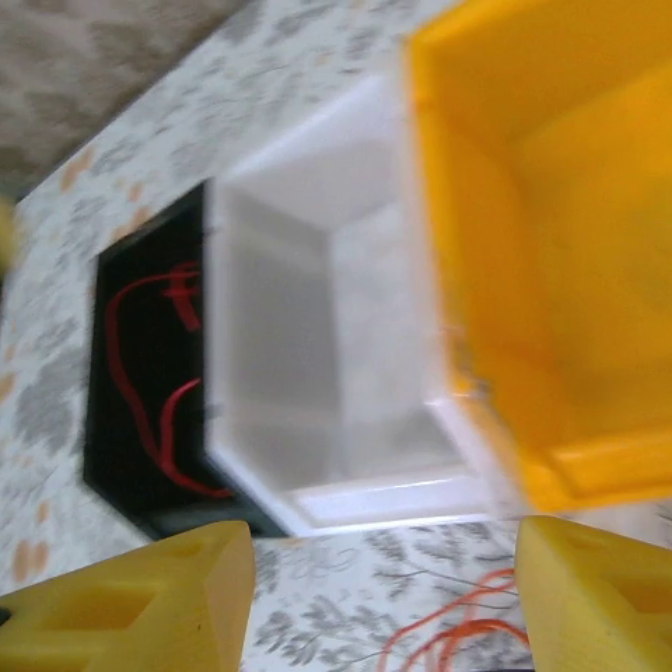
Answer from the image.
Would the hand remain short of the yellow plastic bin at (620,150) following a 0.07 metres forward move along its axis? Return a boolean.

true

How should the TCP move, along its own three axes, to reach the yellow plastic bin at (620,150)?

0.102 metres right, 0.046 metres up, 0.168 metres forward

